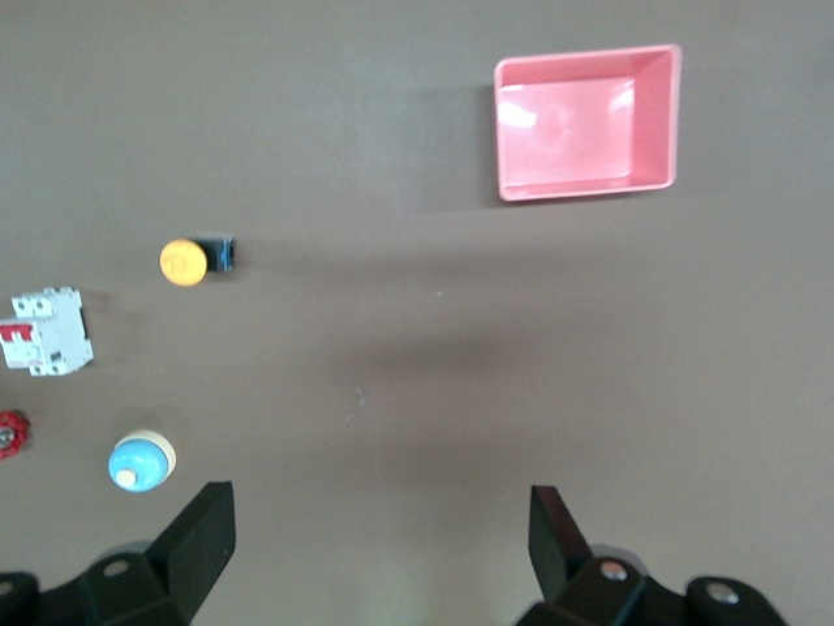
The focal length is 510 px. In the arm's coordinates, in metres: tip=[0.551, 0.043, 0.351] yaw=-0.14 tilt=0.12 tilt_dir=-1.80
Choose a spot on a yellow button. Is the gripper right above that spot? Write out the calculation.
Yellow button: at (184, 261)
Where the gripper would land: (409, 292)
Error right in the picture ≈ -0.189 m
Error up in the picture ≈ 0.045 m
Picture right, in the arm's axes = (cos(yaw), sin(yaw)) = (cos(-0.14), sin(-0.14)) = (0.990, -0.140)
Picture up, in the arm's axes = (-sin(yaw), cos(yaw)) = (0.140, 0.990)
Move = error right × picture right + error up × picture up = -0.189 × (0.990, -0.140) + 0.045 × (0.140, 0.990) = (-0.181, 0.071) m
New position = tip + move = (0.551, 0.043) + (-0.181, 0.071) = (0.370, 0.114) m
Distance to move = √((-0.181)² + 0.071²) = 0.194 m
Lined up (within 0.02 m)? 0.194 ≥ 0.02, so no
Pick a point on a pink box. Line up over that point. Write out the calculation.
Pink box: at (587, 120)
Where the gripper would land: (409, 292)
Error right in the picture ≈ 0.171 m
Error up in the picture ≈ 0.164 m
Picture right, in the arm's axes = (cos(yaw), sin(yaw)) = (cos(-0.14), sin(-0.14)) = (0.990, -0.140)
Picture up, in the arm's axes = (-sin(yaw), cos(yaw)) = (0.140, 0.990)
Move = error right × picture right + error up × picture up = 0.171 × (0.990, -0.140) + 0.164 × (0.140, 0.990) = (0.192, 0.138) m
New position = tip + move = (0.551, 0.043) + (0.192, 0.138) = (0.743, 0.181) m
Distance to move = √(0.192² + 0.138²) = 0.236 m
Lined up before moving (within 0.02 m)? 0.236 ≥ 0.02, so no
